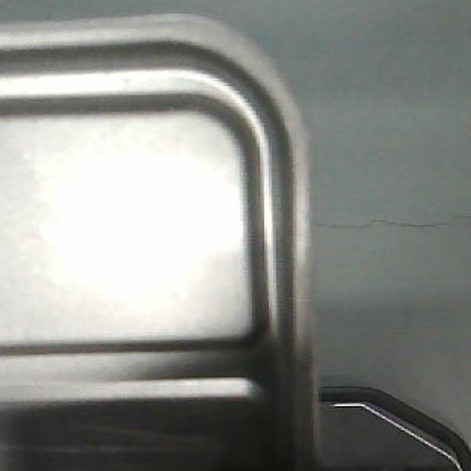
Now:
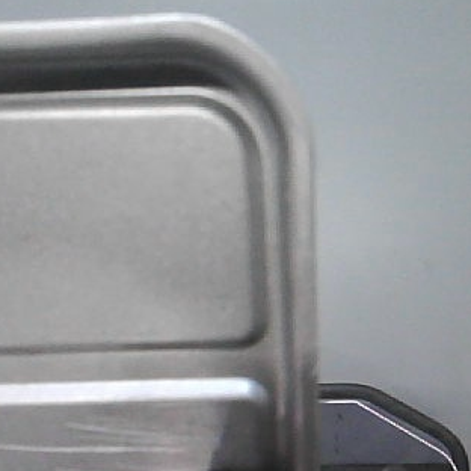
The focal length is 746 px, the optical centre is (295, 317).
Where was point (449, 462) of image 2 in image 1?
[455, 466]
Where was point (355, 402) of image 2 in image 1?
[361, 405]
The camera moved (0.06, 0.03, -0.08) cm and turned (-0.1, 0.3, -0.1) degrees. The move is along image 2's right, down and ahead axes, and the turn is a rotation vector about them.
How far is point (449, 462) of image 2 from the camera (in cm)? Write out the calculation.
In image 1: (455, 466)
Lens distortion: small
With the camera's turn undone = (455, 466) rotated by (0.1, -0.3, 0.1) degrees = (451, 465)
Parallax in y = 465 - 462 = 3 px, too small to triangulate
Depth by eye: about 79.5 cm
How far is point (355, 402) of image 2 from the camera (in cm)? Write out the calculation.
In image 1: (361, 405)
Lens distortion: small
With the camera's turn undone = (361, 405) rotated by (0.1, -0.3, 0.1) degrees = (357, 404)
Parallax in x = 357 - 355 = 2 px, too small to triangulate
Depth by eye: about 80.3 cm
